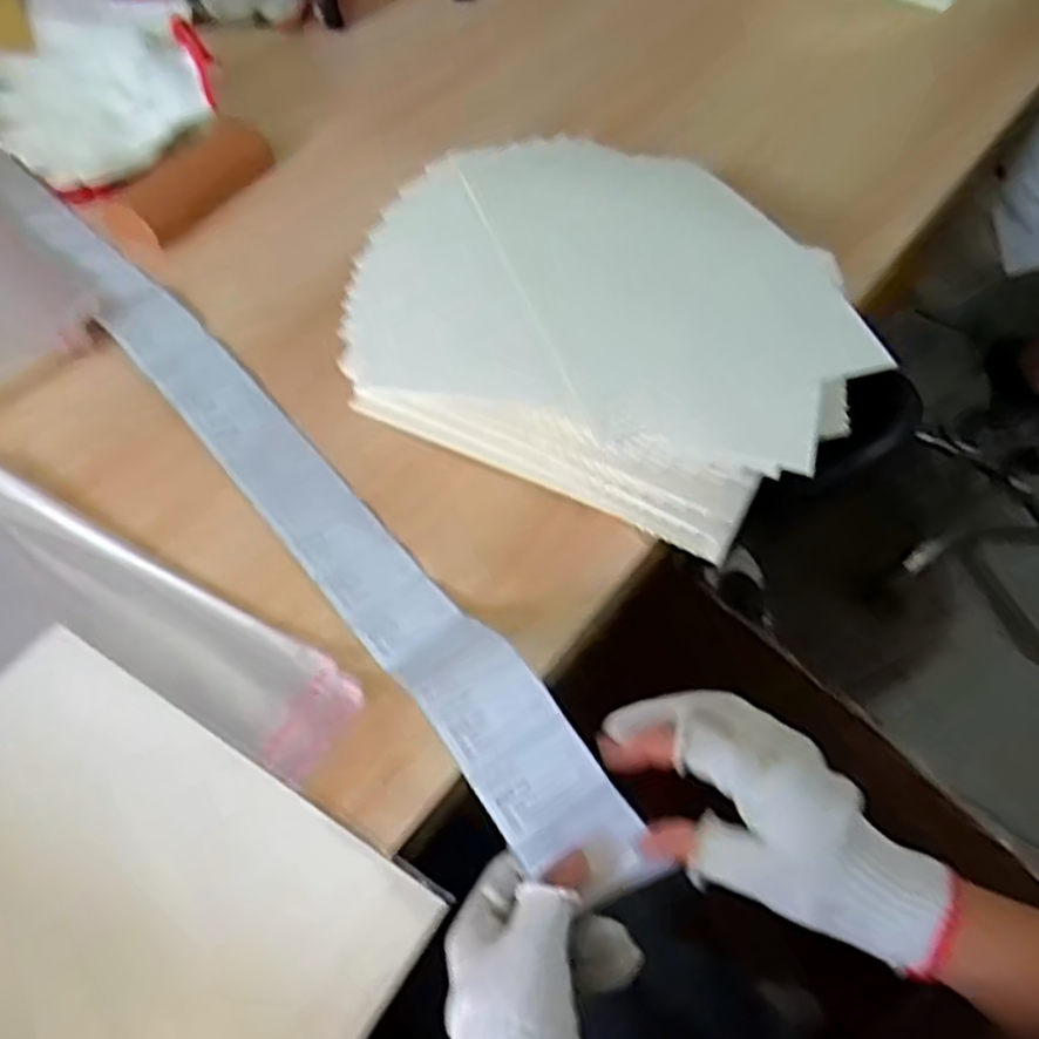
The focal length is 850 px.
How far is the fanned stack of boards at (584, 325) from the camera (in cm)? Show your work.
Edge pixels: (375, 226), (848, 431)
True size: about 37.8 cm
Size in pixels = sqrt((848 - 375)^2 + (431 - 226)^2) = 516 px
Depth = focal length * true size / size in pixels = 850 * 37.8 / 516 = 62.3 cm
